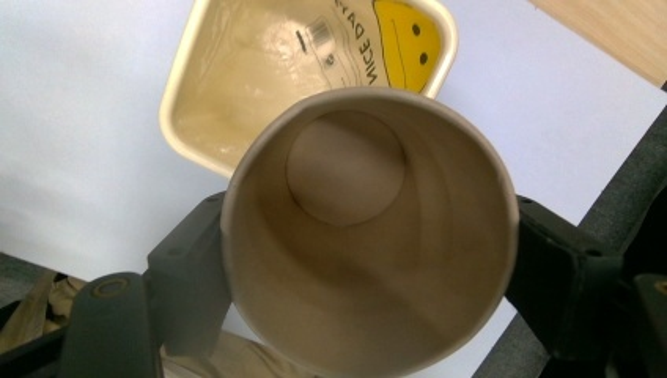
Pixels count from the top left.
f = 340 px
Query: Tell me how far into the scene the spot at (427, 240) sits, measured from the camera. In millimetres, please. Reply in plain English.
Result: From the lens, the spot at (427, 240) is about 105 mm away.
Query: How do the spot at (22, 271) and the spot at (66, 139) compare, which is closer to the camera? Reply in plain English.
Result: Checking the spot at (22, 271) against the spot at (66, 139), the one with less depth is the spot at (66, 139).
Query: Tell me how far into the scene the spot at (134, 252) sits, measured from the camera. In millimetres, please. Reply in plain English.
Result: The range from the camera to the spot at (134, 252) is 393 mm.
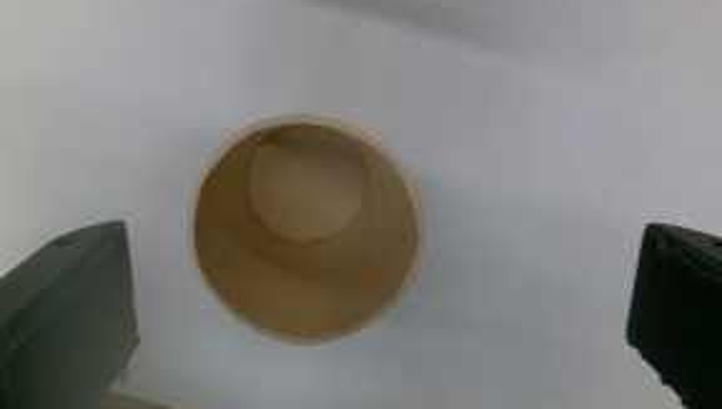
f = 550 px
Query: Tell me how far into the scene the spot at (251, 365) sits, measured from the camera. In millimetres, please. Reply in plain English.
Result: From the lens, the spot at (251, 365) is about 266 mm away.
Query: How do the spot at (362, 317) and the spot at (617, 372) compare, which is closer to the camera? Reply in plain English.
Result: Checking the spot at (362, 317) against the spot at (617, 372), the one with less depth is the spot at (362, 317).
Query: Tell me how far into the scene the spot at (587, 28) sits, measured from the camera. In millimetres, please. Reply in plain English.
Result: The range from the camera to the spot at (587, 28) is 241 mm.
